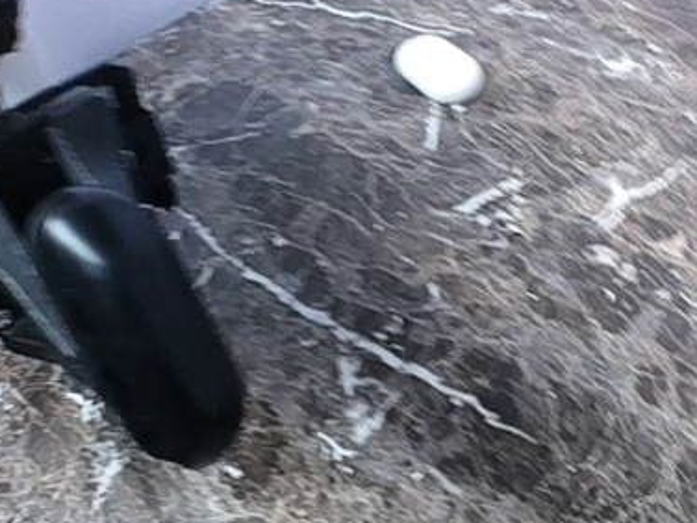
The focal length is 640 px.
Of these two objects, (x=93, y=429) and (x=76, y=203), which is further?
(x=93, y=429)

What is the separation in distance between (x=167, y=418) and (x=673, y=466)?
7.49 inches

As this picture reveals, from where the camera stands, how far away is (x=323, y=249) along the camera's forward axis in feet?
1.083

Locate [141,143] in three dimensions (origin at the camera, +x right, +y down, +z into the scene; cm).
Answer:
(-7.2, -4.2, 21.3)

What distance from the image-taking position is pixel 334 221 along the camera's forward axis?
343 millimetres

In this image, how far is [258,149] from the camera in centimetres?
40.3

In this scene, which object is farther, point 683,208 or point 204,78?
point 204,78

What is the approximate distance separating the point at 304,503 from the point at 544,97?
10.65 inches

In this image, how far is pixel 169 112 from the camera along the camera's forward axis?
470 mm

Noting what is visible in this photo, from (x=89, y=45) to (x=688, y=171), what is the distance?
56.1 cm

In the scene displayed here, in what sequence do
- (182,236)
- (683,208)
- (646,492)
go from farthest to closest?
(182,236) → (683,208) → (646,492)

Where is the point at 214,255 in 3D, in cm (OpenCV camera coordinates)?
(-7.5, -0.4, 34.9)

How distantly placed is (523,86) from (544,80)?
0.014 m

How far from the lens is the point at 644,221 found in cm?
29.0

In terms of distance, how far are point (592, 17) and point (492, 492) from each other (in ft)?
1.136

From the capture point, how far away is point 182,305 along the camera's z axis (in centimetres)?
11.9

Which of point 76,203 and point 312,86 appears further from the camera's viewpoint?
point 312,86

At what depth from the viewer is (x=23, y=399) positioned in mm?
315

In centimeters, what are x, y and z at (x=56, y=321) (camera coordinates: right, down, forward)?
(-6.9, 1.4, 13.8)

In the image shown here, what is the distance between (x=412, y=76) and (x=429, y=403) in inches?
8.71

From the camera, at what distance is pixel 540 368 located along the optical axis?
0.837ft

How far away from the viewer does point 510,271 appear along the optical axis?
0.291 meters

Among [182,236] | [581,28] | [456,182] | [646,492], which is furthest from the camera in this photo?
[581,28]
